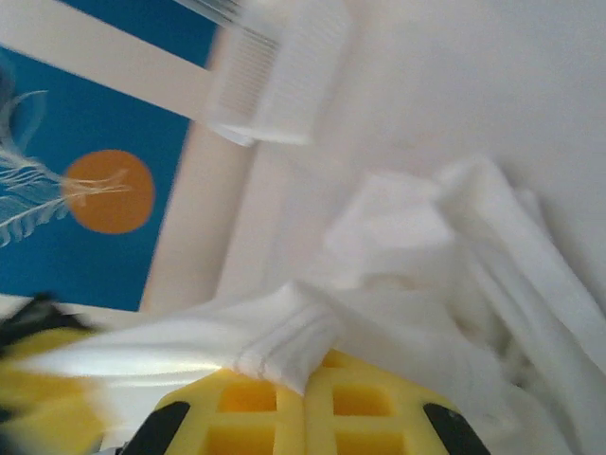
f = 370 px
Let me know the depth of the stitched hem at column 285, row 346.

Roughly 84 millimetres from the viewpoint.

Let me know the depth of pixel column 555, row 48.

Roughly 273 millimetres from the viewpoint.

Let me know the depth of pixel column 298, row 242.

Roughly 527 millimetres from the viewpoint.

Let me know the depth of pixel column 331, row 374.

Roughly 74 millimetres from the viewpoint.

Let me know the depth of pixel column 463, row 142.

Roughly 324 millimetres from the viewpoint.

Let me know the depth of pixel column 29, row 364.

Roughly 167 millimetres from the viewpoint.

